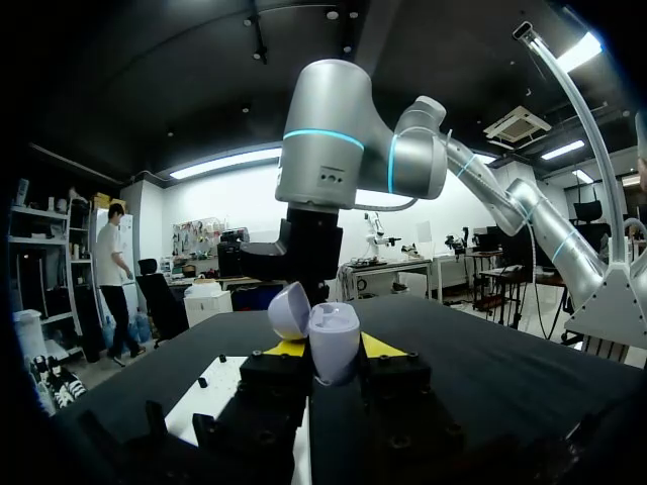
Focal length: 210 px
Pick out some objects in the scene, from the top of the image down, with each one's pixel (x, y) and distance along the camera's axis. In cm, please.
1. computer monitor: [487, 238], 237.8 cm
2. white workbench: [424, 267], 251.2 cm
3. white storage box: [198, 309], 182.6 cm
4. black office chair: [169, 315], 165.7 cm

